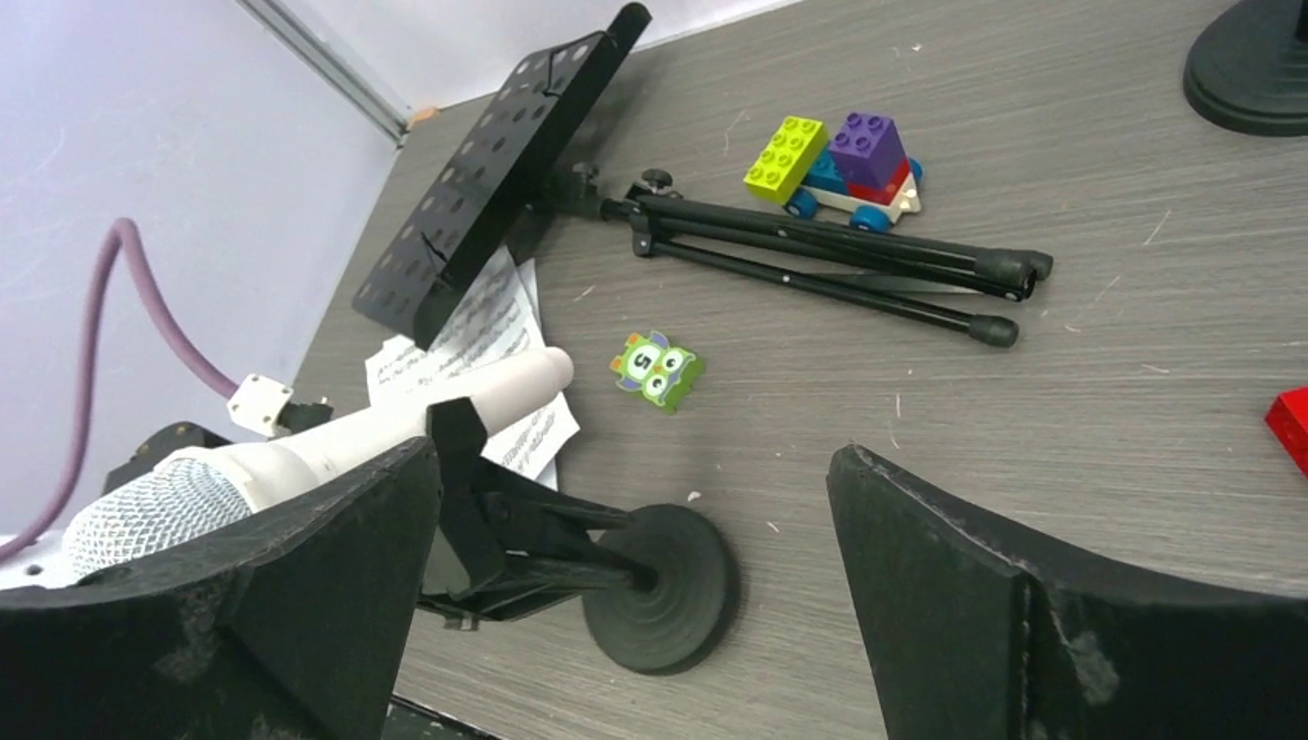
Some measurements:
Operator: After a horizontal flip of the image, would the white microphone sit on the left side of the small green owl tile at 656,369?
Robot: no
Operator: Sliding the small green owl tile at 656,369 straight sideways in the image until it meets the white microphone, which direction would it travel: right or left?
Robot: left
